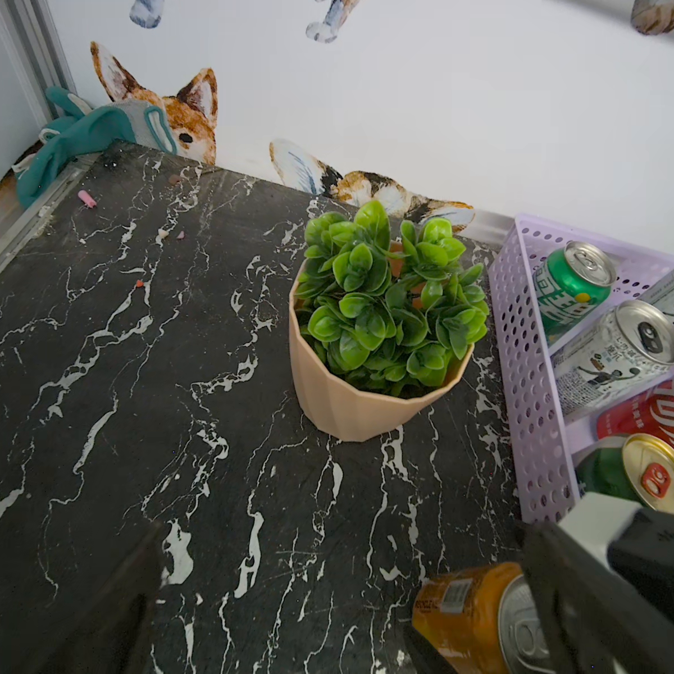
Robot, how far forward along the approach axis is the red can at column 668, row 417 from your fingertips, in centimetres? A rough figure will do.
19cm.
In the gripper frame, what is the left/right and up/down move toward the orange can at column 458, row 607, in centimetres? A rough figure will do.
6cm right and 15cm down.
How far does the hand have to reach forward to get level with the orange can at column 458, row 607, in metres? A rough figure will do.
0.06m.
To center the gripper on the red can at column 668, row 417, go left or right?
Right.
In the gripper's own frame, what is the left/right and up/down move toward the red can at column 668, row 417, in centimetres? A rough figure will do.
28cm right and 12cm down.
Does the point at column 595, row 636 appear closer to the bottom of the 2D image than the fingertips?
Yes.
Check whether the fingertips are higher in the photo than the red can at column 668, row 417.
No.
